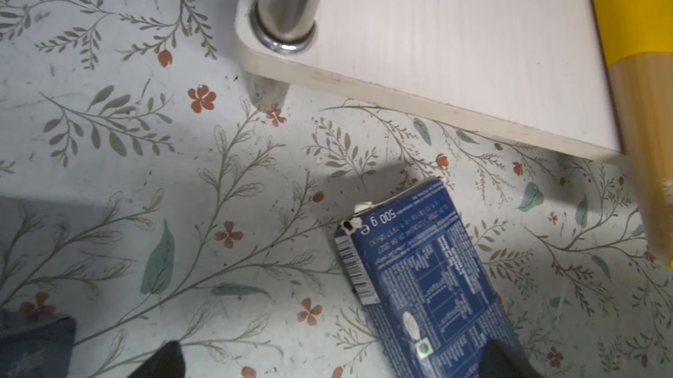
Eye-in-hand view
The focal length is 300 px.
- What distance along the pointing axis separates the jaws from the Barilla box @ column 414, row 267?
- It's 0.067 m.
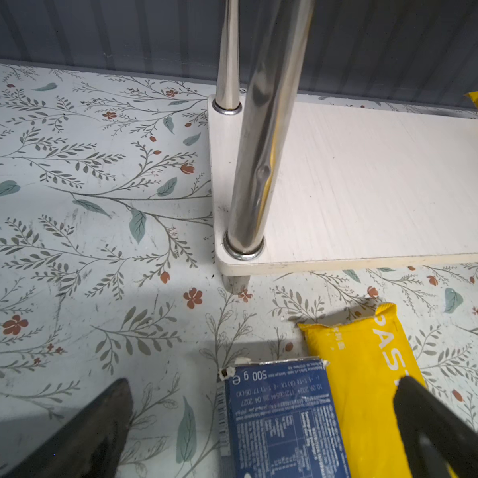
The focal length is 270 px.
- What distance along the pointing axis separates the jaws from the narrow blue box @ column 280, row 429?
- It's 0.035 m.
